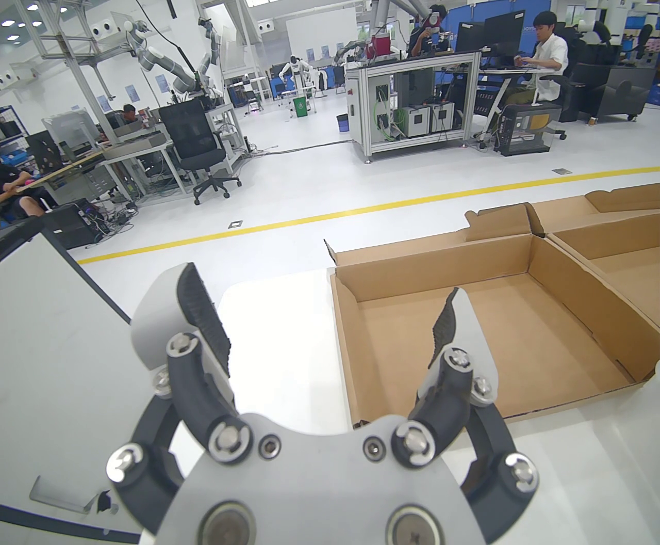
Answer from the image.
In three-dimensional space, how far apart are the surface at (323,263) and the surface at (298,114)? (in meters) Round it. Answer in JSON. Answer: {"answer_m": 5.4}
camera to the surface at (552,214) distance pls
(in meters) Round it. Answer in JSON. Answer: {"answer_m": 0.5}
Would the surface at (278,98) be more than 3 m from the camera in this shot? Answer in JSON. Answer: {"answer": true}
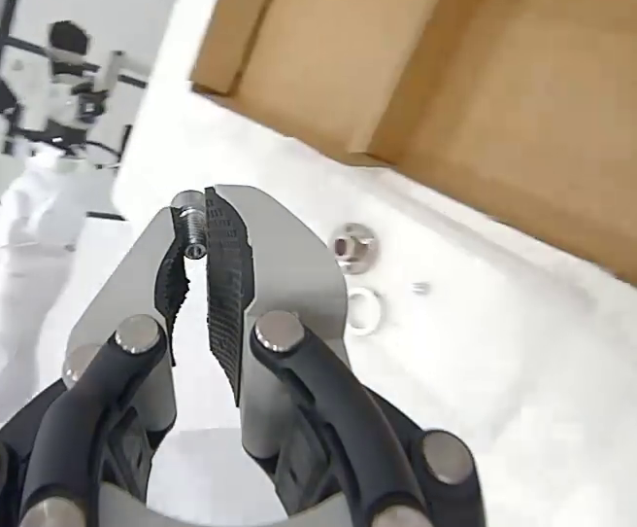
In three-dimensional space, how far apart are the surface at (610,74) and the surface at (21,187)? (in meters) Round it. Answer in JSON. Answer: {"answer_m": 0.6}
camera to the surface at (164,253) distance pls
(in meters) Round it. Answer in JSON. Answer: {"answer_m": 0.1}
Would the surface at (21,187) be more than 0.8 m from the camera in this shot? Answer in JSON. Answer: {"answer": false}
